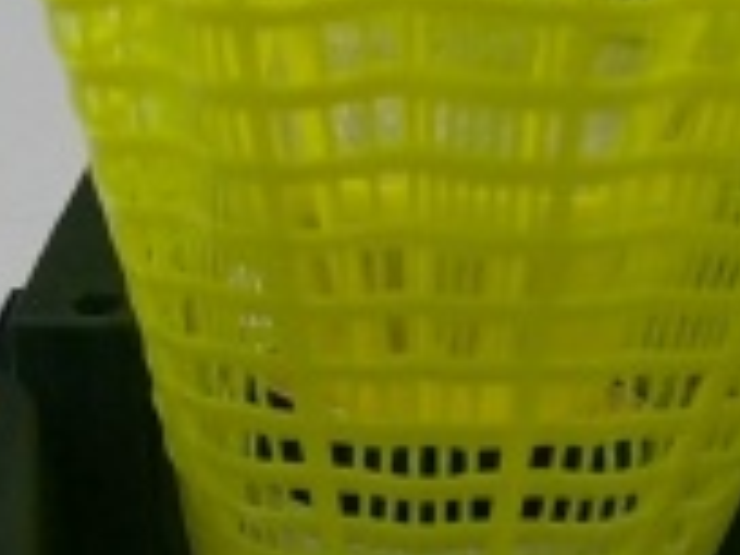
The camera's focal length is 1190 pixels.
How much distance separates the camera from pixel (688, 541)? Roughly is fine. Answer: 3 in
If I'm looking through this camera, how far away is pixel (24, 470)? Roughly is fine. Answer: 3 in
Not the pixel distance, the real one: how far is pixel (405, 345) from pixel (24, 470)? Roughly is fine. Answer: 1 in
